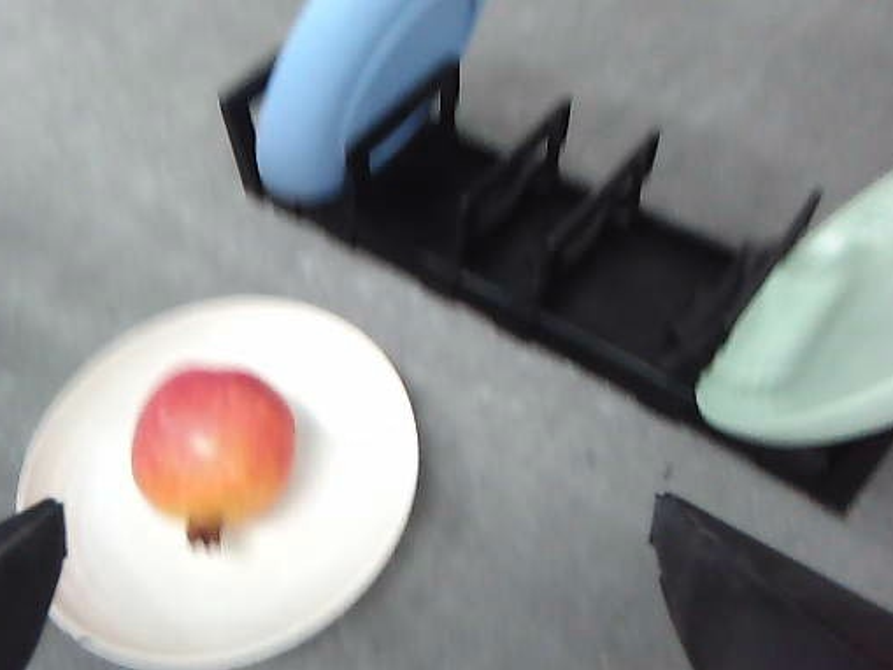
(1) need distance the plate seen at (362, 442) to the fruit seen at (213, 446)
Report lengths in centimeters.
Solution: About 8.8 cm.
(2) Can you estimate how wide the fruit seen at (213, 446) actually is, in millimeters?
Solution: About 78 mm.
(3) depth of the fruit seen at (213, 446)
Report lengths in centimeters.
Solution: About 35.9 cm.
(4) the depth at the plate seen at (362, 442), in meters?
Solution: About 0.414 m.
